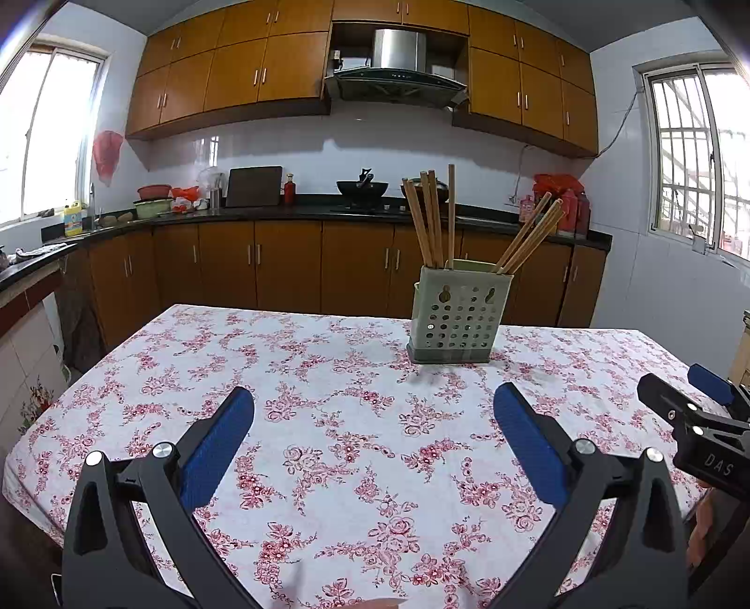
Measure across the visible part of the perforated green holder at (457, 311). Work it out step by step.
Actual span ~ 15.2 cm
Edge pixels: (453, 362), (466, 260)
Apparent span = sqrt((466 - 453)**2 + (362 - 260)**2) = 103 px
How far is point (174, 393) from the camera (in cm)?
27.6
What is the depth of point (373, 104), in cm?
168.3
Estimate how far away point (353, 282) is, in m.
1.55
